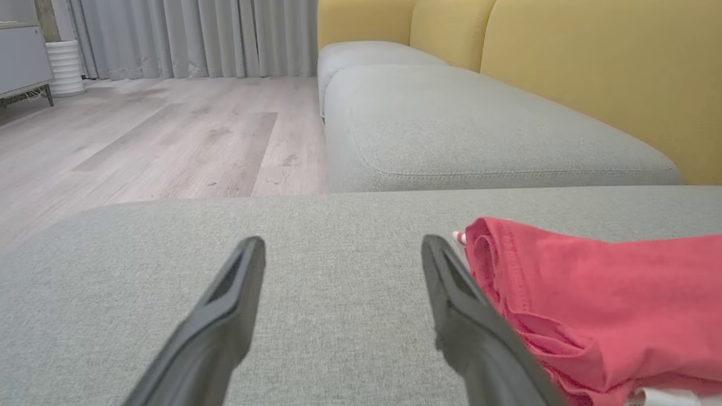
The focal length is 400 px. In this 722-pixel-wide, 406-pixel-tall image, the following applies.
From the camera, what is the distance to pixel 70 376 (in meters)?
0.198

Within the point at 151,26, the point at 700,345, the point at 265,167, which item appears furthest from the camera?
the point at 151,26

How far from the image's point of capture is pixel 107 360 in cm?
20.8

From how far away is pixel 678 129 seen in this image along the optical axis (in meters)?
0.713

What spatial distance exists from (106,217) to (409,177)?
1.286 ft

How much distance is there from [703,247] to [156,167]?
1.597 m

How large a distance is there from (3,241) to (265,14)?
2.851m

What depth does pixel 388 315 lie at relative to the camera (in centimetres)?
24.0

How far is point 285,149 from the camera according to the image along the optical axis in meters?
1.692

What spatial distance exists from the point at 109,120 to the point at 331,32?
4.831 ft

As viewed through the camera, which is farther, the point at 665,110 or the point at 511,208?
the point at 665,110

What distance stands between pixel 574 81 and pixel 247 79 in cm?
281.2

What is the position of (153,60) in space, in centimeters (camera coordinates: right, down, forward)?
(-177.1, -121.6, 329.7)

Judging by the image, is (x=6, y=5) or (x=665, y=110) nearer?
(x=665, y=110)

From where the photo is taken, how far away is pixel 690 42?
698 millimetres

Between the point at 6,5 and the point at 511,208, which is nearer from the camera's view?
the point at 511,208

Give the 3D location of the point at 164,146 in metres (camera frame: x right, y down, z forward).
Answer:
(-0.864, -0.250, 1.698)

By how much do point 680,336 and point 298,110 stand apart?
2.312 meters

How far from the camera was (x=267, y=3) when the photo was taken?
3.252m

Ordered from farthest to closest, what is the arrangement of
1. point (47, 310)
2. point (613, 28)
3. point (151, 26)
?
point (151, 26), point (613, 28), point (47, 310)

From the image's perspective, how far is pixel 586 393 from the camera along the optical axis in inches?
6.24

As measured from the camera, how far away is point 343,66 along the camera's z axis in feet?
5.276

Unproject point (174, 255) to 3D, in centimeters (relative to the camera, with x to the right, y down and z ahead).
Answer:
(-14.9, 4.2, 30.5)
